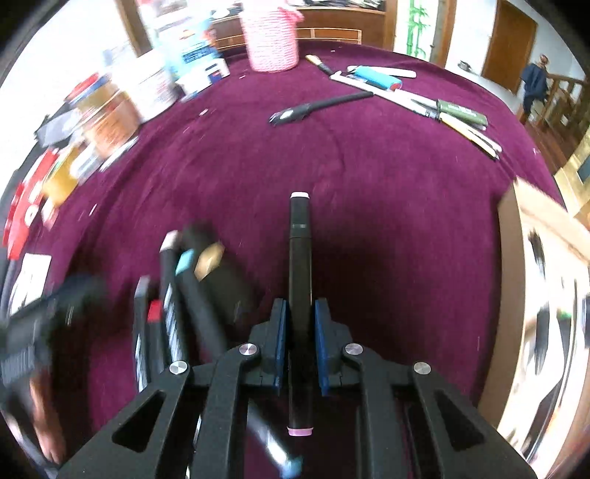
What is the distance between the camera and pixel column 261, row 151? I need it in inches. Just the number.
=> 7.5
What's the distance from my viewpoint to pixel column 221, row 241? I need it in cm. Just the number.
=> 15.3
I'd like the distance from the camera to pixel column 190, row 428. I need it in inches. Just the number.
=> 2.0
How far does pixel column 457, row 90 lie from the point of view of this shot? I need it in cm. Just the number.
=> 25.0
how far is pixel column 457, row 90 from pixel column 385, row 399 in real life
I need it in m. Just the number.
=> 0.463
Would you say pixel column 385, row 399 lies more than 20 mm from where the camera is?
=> yep
